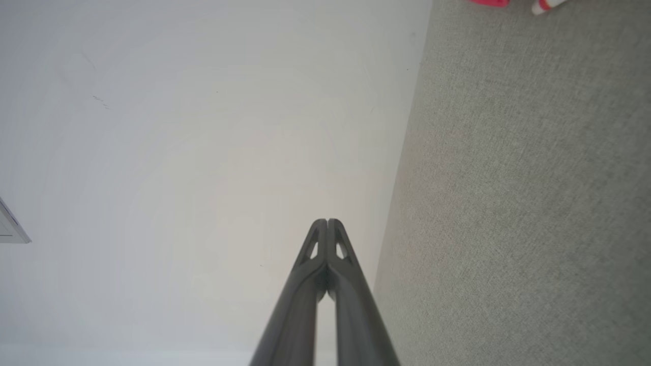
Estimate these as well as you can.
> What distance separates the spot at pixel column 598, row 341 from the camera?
Approx. 0.107 m
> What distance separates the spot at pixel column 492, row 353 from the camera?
Approx. 0.170 m
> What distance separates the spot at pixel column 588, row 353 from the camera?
Approx. 0.111 m
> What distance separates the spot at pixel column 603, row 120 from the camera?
Approx. 0.105 m
